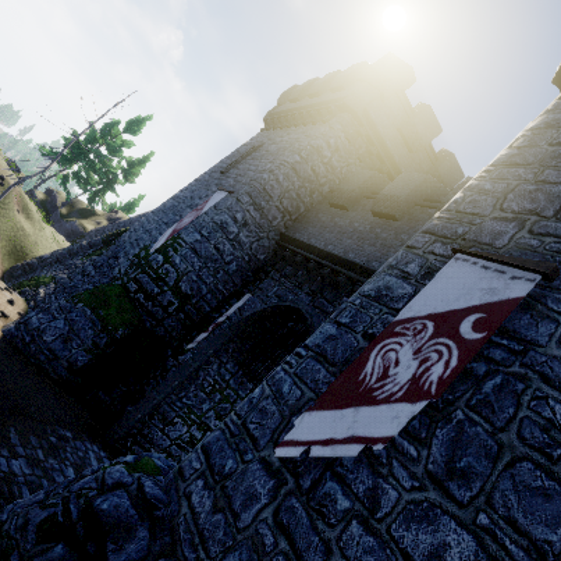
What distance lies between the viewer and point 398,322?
20.9 feet

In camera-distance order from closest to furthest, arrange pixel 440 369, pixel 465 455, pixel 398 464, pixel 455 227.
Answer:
pixel 465 455, pixel 398 464, pixel 440 369, pixel 455 227

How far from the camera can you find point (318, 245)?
15239 mm

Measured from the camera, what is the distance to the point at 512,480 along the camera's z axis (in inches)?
160

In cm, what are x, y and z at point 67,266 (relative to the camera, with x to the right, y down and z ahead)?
(-958, -83, 2206)

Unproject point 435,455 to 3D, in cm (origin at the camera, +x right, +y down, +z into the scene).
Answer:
(161, 177, 471)

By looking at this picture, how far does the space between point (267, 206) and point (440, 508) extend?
14.3 m

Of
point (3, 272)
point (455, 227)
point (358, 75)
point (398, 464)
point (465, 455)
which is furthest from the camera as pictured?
point (3, 272)

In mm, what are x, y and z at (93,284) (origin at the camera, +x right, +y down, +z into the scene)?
(-6915, 2, 18196)

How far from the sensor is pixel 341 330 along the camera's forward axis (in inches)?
282

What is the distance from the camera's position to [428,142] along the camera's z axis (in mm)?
18400

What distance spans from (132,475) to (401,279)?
484 centimetres

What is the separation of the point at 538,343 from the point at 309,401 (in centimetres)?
310

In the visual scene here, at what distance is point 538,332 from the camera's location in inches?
193

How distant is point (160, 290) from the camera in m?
16.9

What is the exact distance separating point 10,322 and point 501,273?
50.0 ft

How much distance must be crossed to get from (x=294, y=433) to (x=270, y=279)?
35.4ft

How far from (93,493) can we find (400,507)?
4284 millimetres

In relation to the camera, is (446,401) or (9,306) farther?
(9,306)

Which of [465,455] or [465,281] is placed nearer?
[465,455]

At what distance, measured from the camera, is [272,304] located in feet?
48.2

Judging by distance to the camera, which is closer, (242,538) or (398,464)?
(398,464)

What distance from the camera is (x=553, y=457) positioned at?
3957mm
